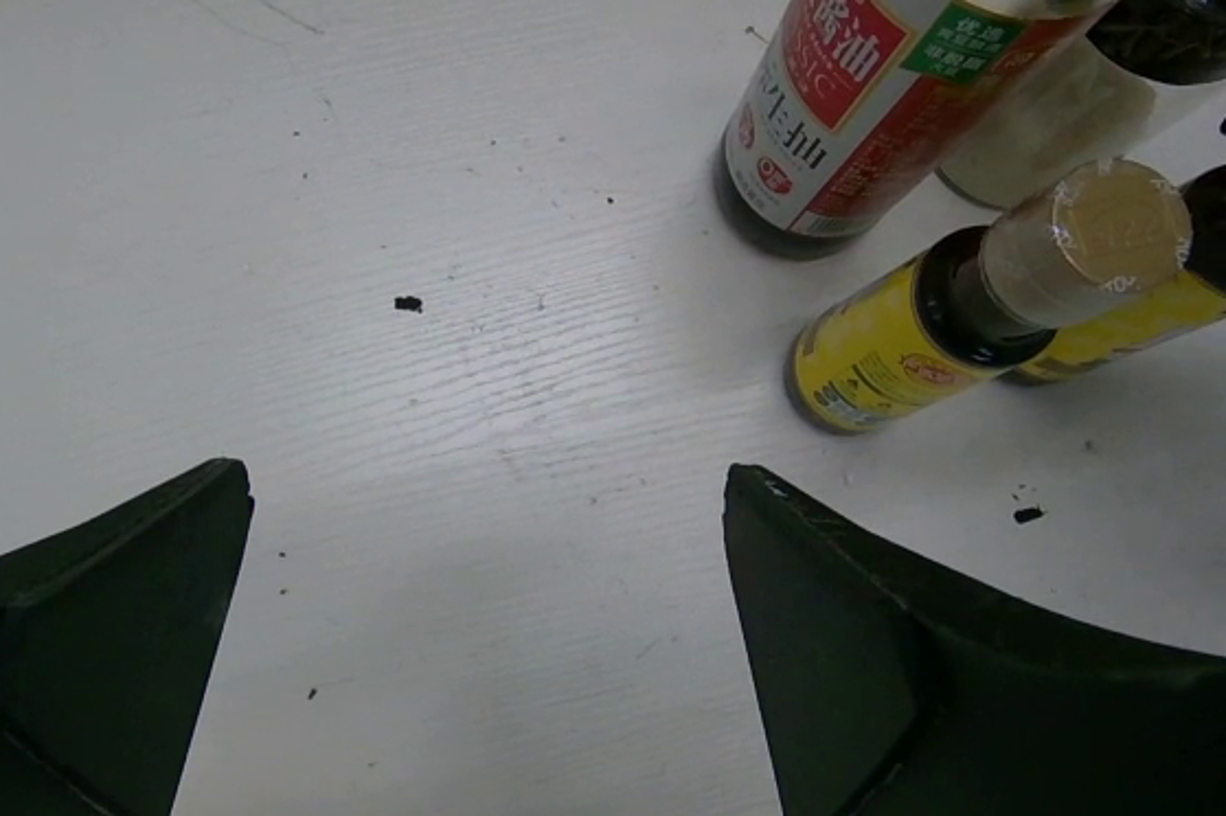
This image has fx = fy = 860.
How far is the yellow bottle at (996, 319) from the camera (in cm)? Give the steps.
True span ≈ 3.6 cm
Edges: (953, 233), (1020, 366)
Span in pixels = √((1020 - 953)² + (366 - 233)²) = 149 px
Depth = focal length × true span / span in pixels = 860 × 3.6 / 149 = 20.8 cm
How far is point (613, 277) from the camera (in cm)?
32.2
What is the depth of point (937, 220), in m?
0.326
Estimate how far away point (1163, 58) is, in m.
0.233
